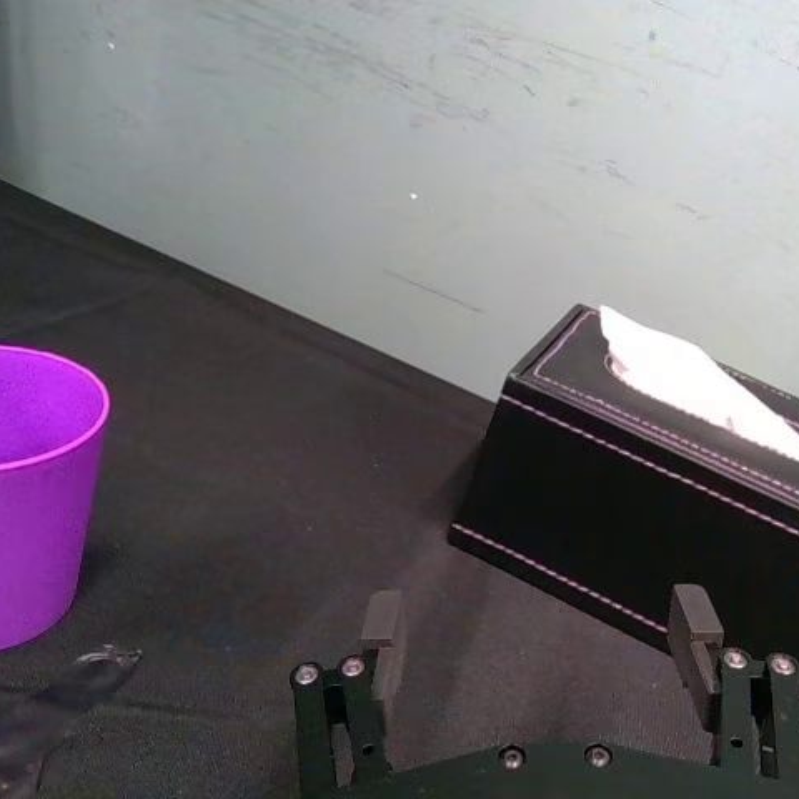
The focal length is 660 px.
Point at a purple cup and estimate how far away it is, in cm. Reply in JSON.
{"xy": [32, 408], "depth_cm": 21.8}
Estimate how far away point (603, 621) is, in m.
0.301
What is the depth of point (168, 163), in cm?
76.9
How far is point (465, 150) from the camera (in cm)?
64.2
